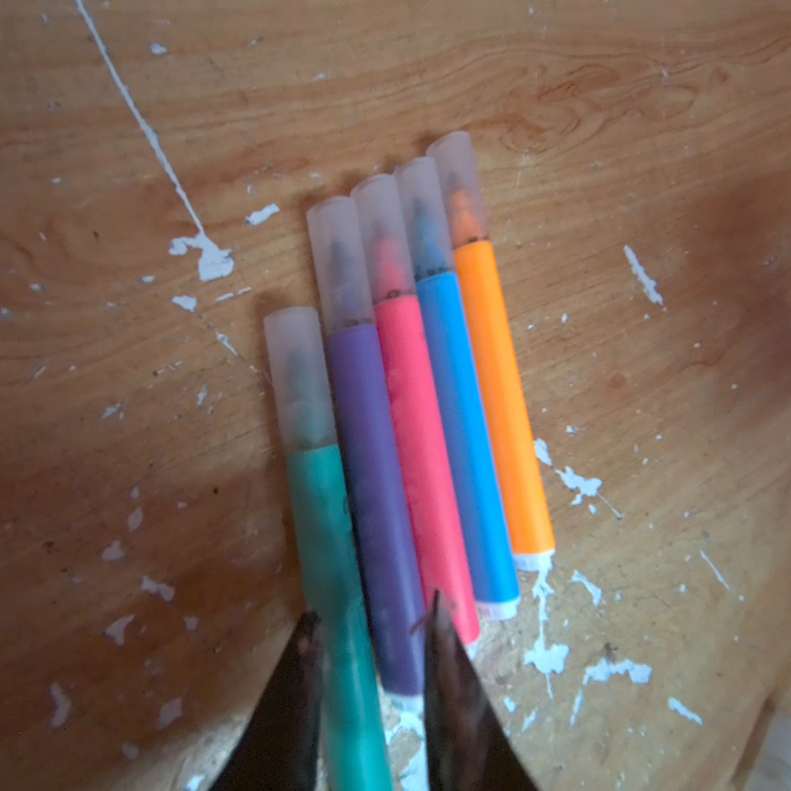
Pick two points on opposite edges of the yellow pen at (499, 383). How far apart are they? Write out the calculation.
Physical span ≈ 13.4 cm
Opposite edges: (447, 134), (539, 570)
Span in the image = √((539 − 447)² + (570 − 134)²) = 446 px
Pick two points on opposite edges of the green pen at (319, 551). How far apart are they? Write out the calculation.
Physical span ≈ 1.5 cm
Opposite edges: (299, 555), (354, 547)
Span in the image = √((354 − 299)² + (555 − 547)²) = 56 px
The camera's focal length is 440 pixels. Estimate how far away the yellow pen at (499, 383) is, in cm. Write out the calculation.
Depth = focal length × physical span / span in the image = 440 × 13.4 / 446 = 13.2 cm
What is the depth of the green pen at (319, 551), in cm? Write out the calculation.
Depth = focal length × physical span / span in the image = 440 × 1.5 / 56 = 11.8 cm
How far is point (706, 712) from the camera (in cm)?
16.7
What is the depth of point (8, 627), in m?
0.099
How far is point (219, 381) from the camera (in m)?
0.122
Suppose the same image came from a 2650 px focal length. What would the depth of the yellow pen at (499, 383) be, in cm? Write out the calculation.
Depth = focal length × physical span / span in the image = 2650 × 13.4 / 446 = 79.6 cm
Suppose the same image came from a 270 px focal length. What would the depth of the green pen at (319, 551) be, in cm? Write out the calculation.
Depth = focal length × physical span / span in the image = 270 × 1.5 / 56 = 7.2 cm
